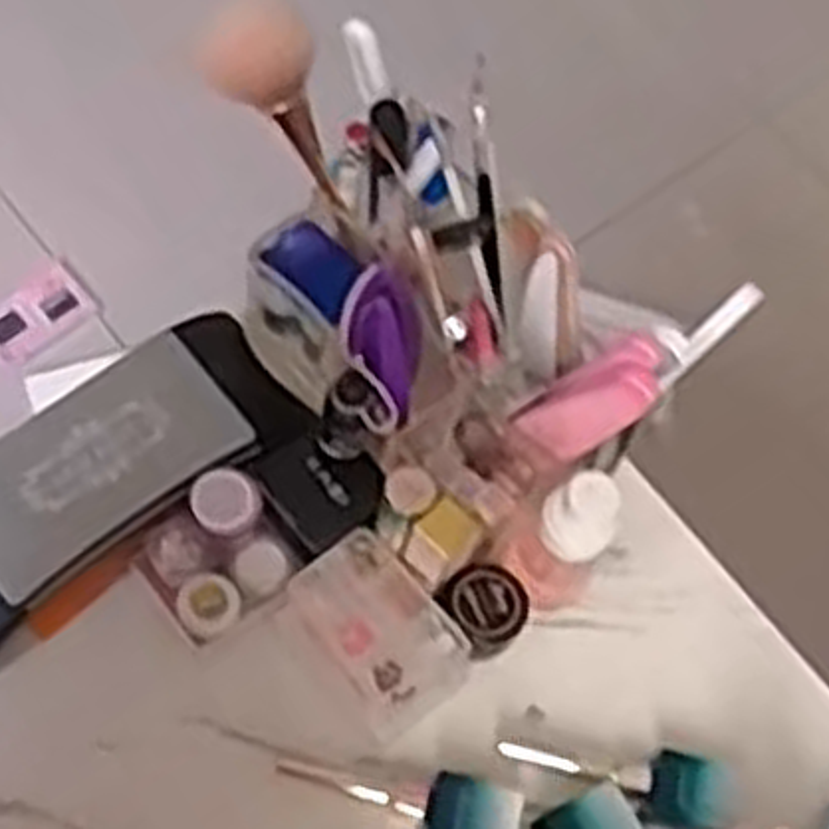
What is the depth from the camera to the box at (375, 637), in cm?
68.6
